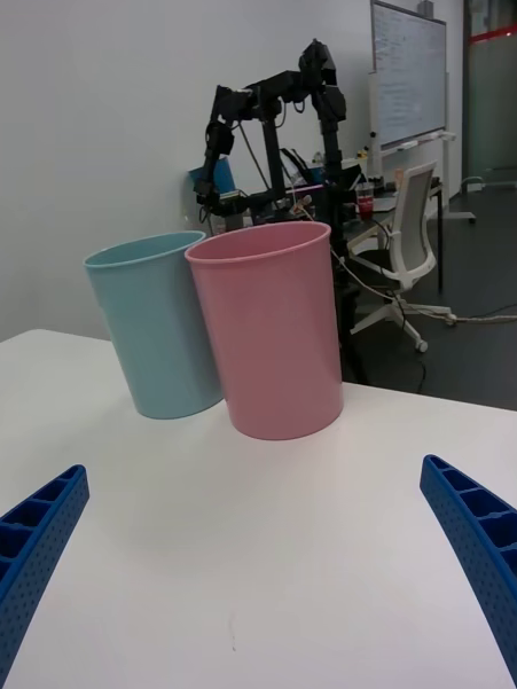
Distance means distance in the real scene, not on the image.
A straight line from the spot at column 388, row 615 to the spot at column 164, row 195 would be 6.6 ft long.
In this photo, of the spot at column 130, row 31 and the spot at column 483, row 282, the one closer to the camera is the spot at column 130, row 31.
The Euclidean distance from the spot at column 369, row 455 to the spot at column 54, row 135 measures 5.5 ft.
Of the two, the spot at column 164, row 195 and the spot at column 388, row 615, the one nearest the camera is the spot at column 388, row 615.
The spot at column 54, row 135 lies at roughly 5.3 ft from the camera.
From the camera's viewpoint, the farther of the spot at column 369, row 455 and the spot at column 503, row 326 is the spot at column 503, row 326.
